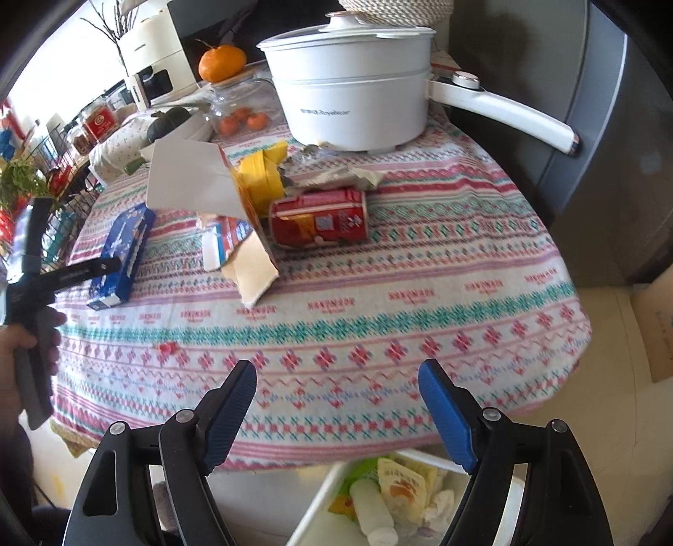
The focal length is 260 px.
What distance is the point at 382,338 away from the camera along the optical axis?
0.203 m

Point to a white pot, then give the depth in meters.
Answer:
[353, 97], 0.225 meters

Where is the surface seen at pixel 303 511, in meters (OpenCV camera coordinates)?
(-0.068, 0.425, 0.373)

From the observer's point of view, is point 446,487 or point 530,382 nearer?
point 530,382

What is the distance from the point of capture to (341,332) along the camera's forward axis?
0.210 m

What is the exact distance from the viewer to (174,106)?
0.392 metres

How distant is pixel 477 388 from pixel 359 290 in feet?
0.422

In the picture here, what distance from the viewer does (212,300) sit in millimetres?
241

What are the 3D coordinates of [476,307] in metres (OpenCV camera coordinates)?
(0.119, 0.010, 0.201)

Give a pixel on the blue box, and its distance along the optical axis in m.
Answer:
(122, 252), 0.261 m

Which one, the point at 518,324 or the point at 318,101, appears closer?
the point at 518,324

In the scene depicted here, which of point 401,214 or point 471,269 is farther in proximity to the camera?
point 401,214

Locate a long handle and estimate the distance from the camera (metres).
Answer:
(505,109), 0.201 metres

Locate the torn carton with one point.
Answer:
[236,219]

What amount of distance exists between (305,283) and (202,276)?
0.121 metres

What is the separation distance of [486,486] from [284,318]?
0.655 ft

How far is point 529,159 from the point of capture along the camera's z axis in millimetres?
304

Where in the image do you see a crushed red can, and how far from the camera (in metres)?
(320, 219), 0.212 metres

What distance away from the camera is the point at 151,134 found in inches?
12.96

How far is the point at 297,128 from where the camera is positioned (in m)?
0.299

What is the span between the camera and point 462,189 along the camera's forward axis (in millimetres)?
259

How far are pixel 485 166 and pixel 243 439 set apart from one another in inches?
16.86

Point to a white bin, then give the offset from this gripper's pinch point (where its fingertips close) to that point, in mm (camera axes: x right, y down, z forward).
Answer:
[320, 496], offset (-18, 151, 59)
